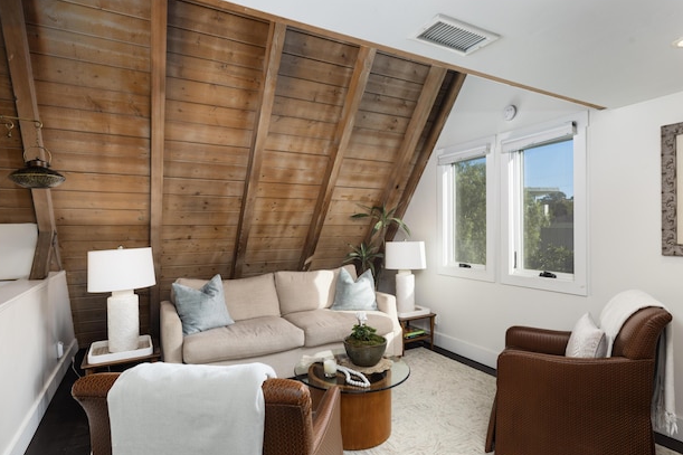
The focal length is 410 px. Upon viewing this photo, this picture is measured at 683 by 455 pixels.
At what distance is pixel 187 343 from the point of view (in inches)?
120

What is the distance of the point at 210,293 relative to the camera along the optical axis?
3.45 metres

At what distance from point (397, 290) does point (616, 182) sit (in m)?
2.11

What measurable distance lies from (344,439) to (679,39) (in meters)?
2.59

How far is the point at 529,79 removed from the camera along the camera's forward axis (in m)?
2.30

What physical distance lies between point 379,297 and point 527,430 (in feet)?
6.42

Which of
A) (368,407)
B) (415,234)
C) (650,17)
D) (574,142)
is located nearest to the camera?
(650,17)

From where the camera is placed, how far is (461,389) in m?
3.21

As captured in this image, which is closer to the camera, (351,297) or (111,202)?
(111,202)

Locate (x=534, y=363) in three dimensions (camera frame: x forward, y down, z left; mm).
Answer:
(2189, 725, -1029)

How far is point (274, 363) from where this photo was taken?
328cm

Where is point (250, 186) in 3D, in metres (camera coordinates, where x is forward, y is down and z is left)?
(3.55, -0.36, 0.78)

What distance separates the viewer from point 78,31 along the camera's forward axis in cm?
252

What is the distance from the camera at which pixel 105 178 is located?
3.20 metres

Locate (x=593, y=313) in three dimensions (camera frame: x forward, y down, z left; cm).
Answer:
(295, 62, -181)

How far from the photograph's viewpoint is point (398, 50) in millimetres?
2039

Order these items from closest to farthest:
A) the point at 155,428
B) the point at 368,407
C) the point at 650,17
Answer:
the point at 155,428 < the point at 650,17 < the point at 368,407

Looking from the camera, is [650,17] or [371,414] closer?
[650,17]

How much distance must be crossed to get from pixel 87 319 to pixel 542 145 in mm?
4395

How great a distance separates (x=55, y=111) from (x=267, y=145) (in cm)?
149

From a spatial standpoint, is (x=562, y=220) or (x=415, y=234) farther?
(x=415, y=234)

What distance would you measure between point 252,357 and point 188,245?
1.29 m

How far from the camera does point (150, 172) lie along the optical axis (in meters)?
3.26
